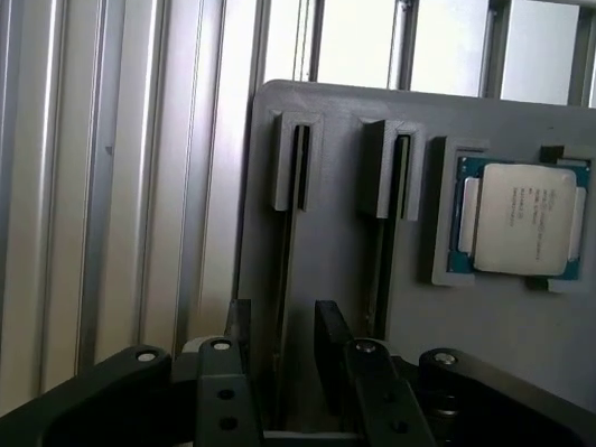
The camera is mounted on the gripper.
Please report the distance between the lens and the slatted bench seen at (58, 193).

18.1 centimeters

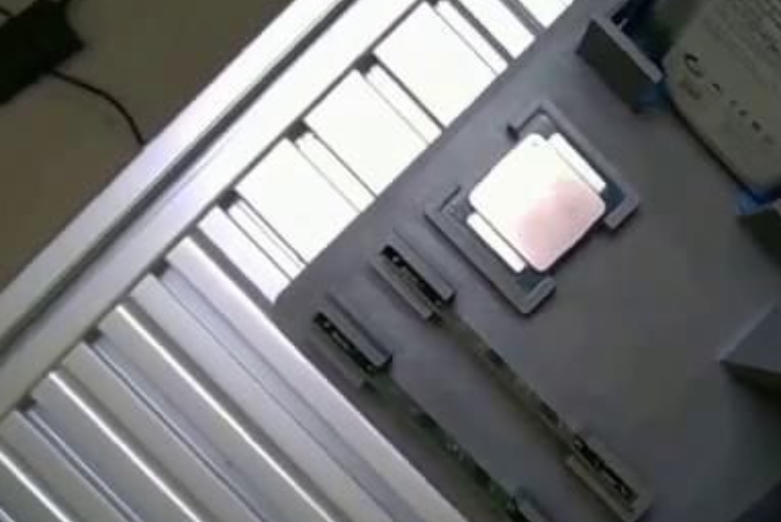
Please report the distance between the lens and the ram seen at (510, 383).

32.1 centimeters

